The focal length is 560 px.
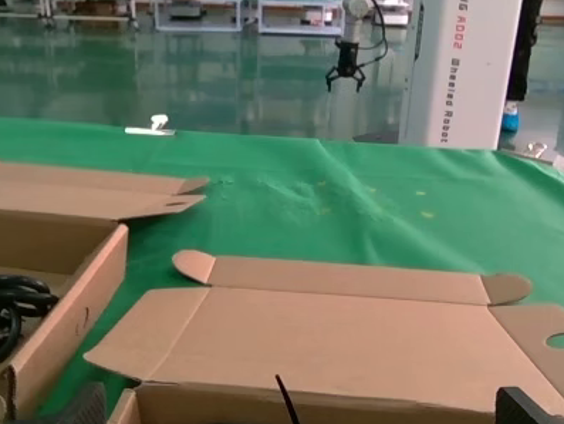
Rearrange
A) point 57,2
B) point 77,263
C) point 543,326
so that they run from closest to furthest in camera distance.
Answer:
point 543,326 → point 77,263 → point 57,2

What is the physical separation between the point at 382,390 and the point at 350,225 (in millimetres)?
270

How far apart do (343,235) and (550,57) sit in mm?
4671

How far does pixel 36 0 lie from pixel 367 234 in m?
5.537

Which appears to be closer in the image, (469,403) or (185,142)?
(469,403)

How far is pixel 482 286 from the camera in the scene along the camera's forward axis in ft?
1.536

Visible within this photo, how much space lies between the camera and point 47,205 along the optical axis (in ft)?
1.645

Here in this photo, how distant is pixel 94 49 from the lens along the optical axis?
430.3 centimetres

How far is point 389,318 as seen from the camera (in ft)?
1.370

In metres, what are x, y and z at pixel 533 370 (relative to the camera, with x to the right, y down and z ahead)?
(0.156, 0.098, 0.350)

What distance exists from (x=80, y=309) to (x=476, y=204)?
0.428 m

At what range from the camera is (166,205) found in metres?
0.539

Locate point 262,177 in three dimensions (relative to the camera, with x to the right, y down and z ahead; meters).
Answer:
(-0.024, -0.042, 0.671)

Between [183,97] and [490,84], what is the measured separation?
7.148 feet

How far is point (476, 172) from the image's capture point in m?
0.684

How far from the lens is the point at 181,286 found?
0.477 metres

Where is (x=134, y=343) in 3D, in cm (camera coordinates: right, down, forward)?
(-9.5, 8.4, 36.3)

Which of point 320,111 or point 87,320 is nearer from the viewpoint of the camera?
point 87,320

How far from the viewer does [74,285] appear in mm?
376

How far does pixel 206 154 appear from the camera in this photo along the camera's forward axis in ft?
2.409

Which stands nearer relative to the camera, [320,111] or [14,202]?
[14,202]

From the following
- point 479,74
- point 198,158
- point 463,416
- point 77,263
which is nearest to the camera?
point 463,416

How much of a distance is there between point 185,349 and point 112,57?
413.6 cm
